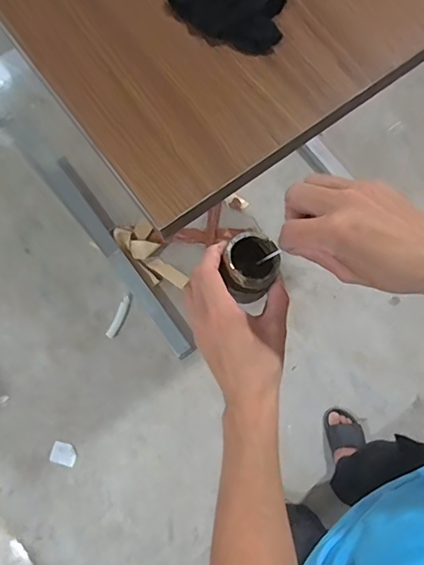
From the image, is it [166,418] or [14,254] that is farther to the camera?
[14,254]

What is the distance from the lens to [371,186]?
0.343 m

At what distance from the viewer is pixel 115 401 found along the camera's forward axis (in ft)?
4.544

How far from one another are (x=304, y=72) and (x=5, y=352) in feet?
4.148

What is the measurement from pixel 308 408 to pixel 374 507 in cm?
90.4

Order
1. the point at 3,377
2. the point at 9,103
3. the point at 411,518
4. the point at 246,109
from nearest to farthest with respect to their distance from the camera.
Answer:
the point at 411,518, the point at 246,109, the point at 9,103, the point at 3,377

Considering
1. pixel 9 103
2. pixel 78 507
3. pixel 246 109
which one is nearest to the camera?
pixel 246 109

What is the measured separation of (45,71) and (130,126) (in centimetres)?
15.8

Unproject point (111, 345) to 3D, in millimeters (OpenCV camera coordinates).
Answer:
(-307, 193, 1423)

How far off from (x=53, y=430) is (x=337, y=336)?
0.928 metres

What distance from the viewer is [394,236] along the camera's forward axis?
12.77 inches

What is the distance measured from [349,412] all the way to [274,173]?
0.824m

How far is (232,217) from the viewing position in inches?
60.91

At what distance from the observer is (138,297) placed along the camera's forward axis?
1491 mm

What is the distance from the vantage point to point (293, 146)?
2.185 ft

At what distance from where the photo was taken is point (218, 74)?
0.692 meters

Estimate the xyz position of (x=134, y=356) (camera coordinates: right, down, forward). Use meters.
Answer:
(-0.235, 0.226, 1.414)

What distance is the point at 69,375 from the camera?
4.703 ft

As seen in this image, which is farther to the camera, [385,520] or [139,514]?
[139,514]

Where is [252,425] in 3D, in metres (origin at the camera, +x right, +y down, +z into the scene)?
(0.034, 0.122, 0.386)

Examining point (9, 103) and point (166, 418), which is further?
point (166, 418)

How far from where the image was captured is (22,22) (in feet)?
2.375

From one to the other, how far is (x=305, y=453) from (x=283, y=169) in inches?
36.44
